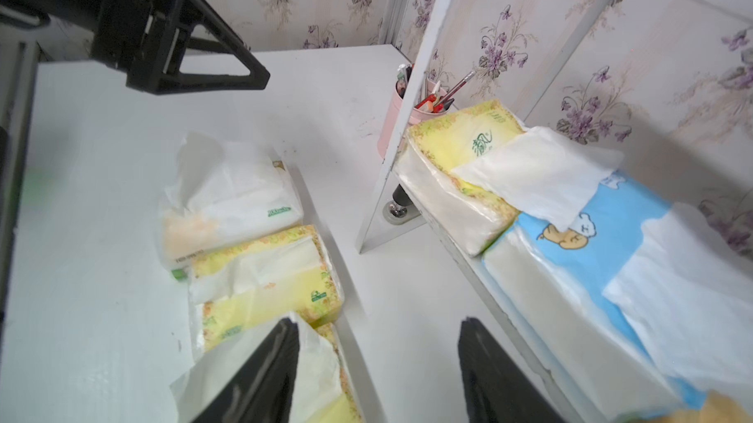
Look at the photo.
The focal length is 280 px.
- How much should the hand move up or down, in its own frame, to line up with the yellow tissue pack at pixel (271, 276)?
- Down: 12cm.
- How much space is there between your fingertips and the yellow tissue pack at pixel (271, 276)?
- Approx. 21cm.
